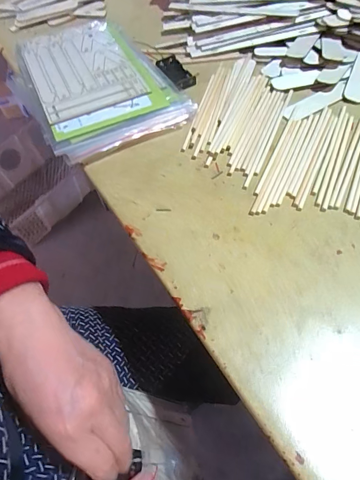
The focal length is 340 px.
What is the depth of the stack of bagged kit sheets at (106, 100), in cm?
45.8
